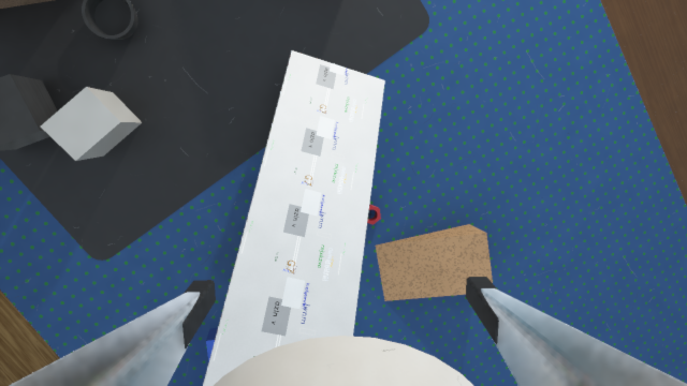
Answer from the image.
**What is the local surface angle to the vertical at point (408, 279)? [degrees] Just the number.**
70

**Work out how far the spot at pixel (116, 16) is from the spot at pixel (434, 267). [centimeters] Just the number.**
34.1

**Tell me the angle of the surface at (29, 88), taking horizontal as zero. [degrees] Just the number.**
90

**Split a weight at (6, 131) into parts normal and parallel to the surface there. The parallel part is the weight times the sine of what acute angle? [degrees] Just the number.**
0

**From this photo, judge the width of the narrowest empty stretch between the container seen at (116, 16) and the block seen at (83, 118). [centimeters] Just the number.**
3.9

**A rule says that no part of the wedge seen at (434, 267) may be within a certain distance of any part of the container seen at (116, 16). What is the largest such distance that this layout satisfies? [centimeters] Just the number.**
27.1

